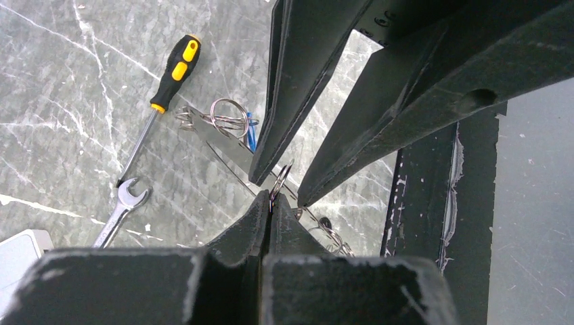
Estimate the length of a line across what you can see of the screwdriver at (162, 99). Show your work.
Real size ≈ 19.6 cm
Opposite edges: (119, 186), (194, 37)
Size in the image = √((194 − 119)² + (186 − 37)²) = 167 px
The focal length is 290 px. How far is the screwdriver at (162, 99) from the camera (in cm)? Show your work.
Depth = focal length × real size / size in the image = 290 × 19.6 / 167 = 34.0 cm
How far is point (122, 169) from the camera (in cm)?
33.4
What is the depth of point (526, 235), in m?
0.330
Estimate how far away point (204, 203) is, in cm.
32.8
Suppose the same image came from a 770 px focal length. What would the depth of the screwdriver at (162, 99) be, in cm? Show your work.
Depth = focal length × real size / size in the image = 770 × 19.6 / 167 = 90.4 cm
